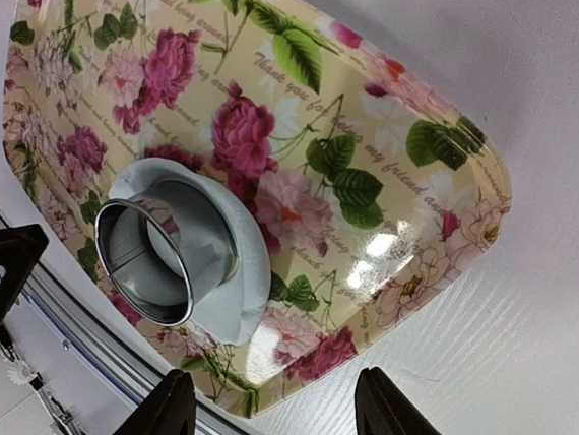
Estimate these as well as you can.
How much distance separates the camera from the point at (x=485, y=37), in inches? 3.3 in
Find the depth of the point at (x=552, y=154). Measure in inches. 3.4 in
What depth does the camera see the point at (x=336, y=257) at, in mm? 134 mm
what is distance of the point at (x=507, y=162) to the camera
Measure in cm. 9.5 cm
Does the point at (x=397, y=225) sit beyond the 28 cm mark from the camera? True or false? False
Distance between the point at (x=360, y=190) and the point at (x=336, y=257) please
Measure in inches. 1.2 in
